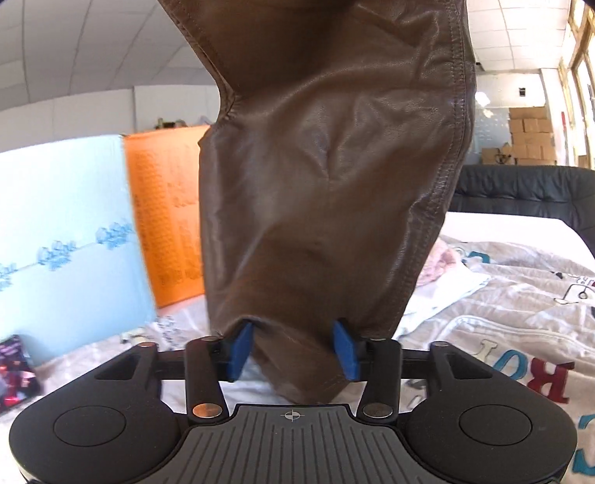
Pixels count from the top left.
Let me check the distance from the spot at (x=125, y=259) to the black padded headboard at (x=526, y=189). (in centimeters)
Write 'N/A' for anything that's not in the picture.
=> ~184.9 cm.
If I'm looking through this camera, how far away is the pale blue panel, in centimeters? Write 'N/A' for anything that's not in the picture.
=> ~28.0 cm.
